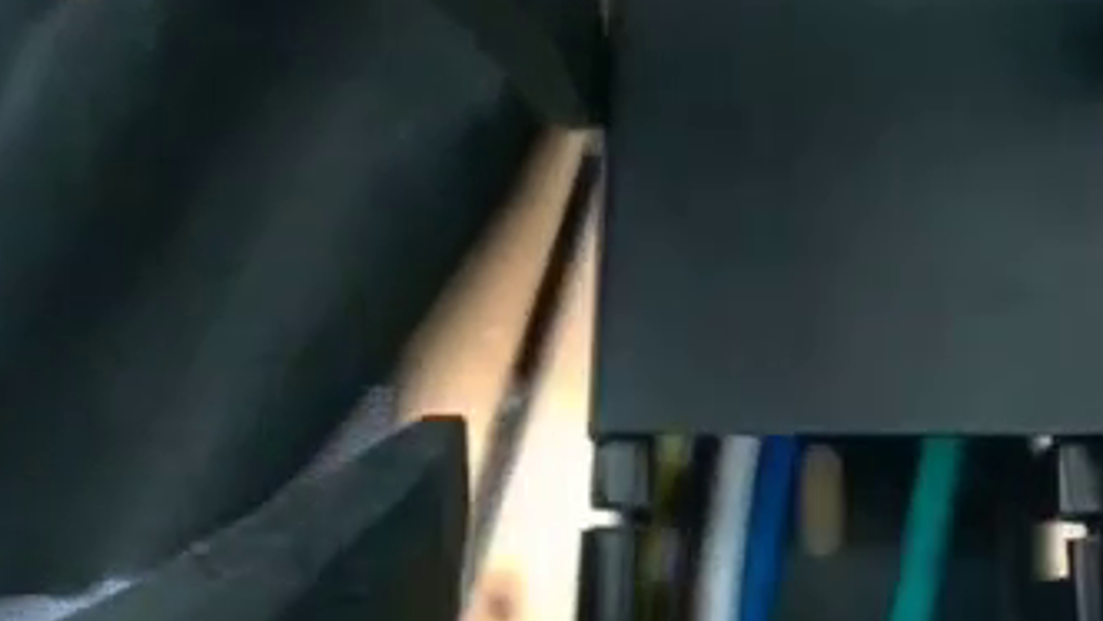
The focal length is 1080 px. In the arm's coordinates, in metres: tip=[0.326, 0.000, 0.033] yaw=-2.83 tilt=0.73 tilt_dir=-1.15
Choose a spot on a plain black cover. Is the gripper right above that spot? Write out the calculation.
Plain black cover: pixel (875, 260)
Spot straight below the gripper: (795, 475)
Offset right in the image ≈ 0.008 m
Offset up in the image ≈ 0.015 m
Image right, in the arm's axes = (cos(yaw), sin(yaw)) = (cos(-2.83), sin(-2.83)) = (-0.952, -0.307)
Image up, in the arm's axes = (-sin(yaw), cos(yaw)) = (0.307, -0.952)
Move = offset right × image right + offset up × image up = 0.008 × (-0.952, -0.307) + 0.015 × (0.307, -0.952) = (-0.003, -0.017) m
Goal = tip + move = (0.326, 0.000) + (-0.003, -0.017) = (0.323, -0.017) m
Length of the move = √((-0.003)² + (-0.017)²) = 0.017 m
Lined up (within 0.02 m)? 0.017 < 0.02, so yes
